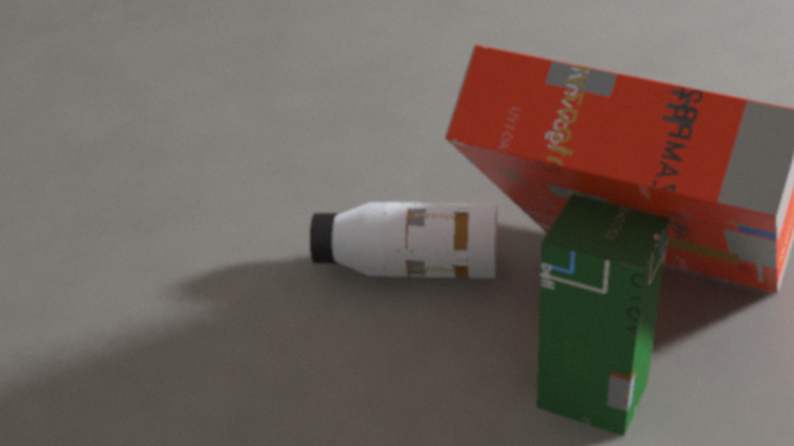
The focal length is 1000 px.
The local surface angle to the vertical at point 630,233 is 90°.
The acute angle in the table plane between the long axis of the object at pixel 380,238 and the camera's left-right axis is 6°.
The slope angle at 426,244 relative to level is 57°.
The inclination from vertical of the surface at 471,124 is 49°.
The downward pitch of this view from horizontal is 38°.
